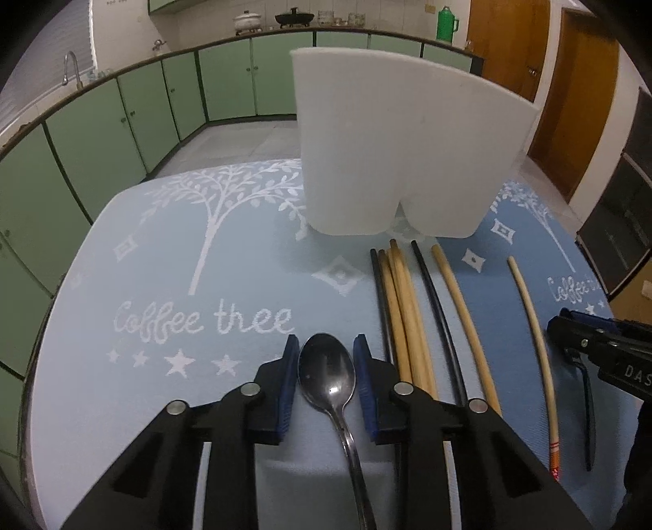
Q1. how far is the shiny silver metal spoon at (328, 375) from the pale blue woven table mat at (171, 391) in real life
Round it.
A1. They're about 3in apart.

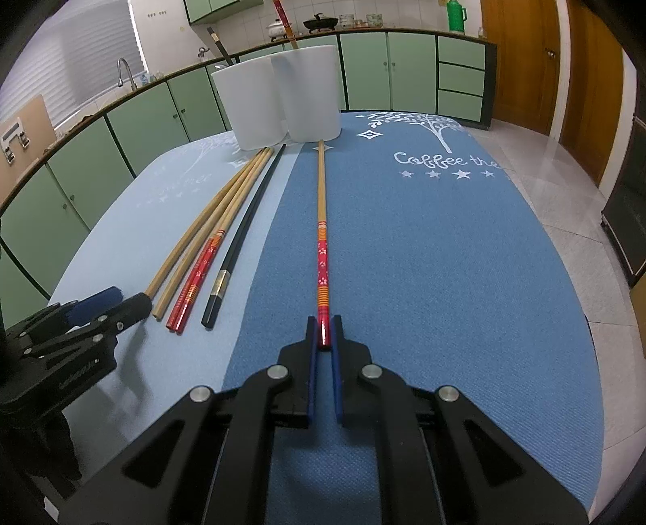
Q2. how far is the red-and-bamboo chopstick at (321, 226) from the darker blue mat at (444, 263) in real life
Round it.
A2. They're about 3in apart.

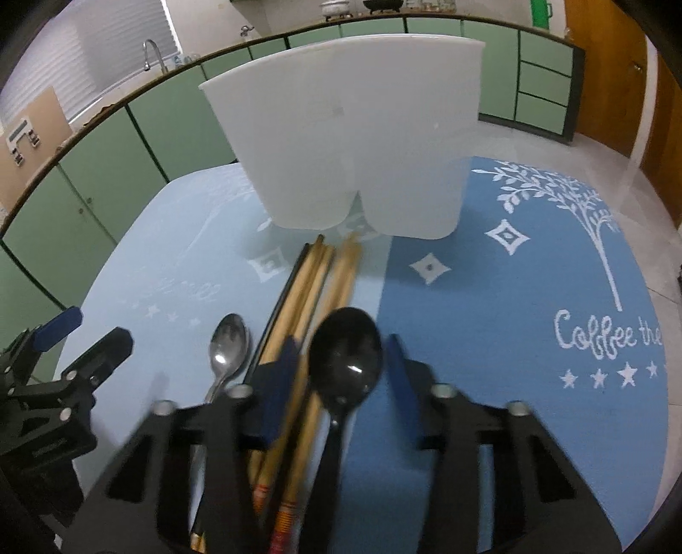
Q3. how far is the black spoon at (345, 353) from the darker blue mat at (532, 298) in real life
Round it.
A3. They're about 4in apart.

